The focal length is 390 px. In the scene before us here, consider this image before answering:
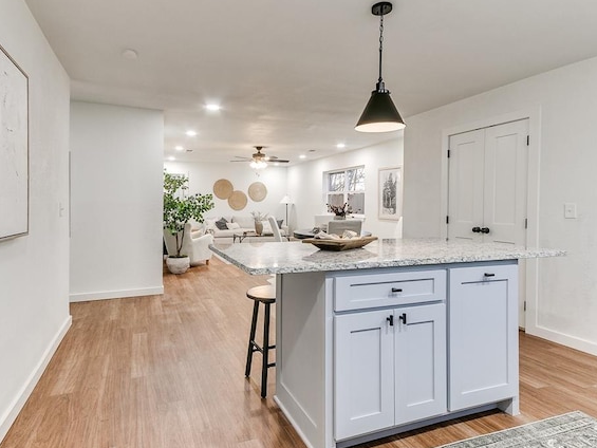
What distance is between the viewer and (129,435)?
6.45 ft

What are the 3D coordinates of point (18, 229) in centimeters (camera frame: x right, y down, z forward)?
(-154, 3, 211)

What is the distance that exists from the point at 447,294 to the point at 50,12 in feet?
9.56

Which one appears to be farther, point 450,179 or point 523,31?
point 450,179

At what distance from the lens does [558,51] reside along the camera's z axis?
118 inches

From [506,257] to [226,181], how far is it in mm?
9856

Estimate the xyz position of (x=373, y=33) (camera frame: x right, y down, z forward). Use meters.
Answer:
(0.52, -1.32, 2.67)

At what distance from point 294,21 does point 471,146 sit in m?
2.63

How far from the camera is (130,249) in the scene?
4.73 metres

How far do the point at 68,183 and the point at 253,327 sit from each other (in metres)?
2.35

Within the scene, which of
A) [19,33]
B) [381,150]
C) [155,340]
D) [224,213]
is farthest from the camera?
[224,213]

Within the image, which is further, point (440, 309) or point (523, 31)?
point (523, 31)

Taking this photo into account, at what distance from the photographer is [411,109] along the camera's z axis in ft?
15.6

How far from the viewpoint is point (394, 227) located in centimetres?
741

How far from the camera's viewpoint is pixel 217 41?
2.81 metres

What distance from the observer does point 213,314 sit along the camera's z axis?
4.17 m

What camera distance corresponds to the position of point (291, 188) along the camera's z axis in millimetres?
11907

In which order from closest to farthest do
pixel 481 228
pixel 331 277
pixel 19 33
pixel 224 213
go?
pixel 331 277
pixel 19 33
pixel 481 228
pixel 224 213

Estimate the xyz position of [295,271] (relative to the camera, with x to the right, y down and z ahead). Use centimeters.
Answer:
(-1, 19, 156)

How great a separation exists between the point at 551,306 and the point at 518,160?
1.39 metres

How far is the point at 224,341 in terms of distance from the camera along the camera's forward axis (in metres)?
3.34

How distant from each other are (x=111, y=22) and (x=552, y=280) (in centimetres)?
405

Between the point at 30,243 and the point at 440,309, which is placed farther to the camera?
the point at 30,243
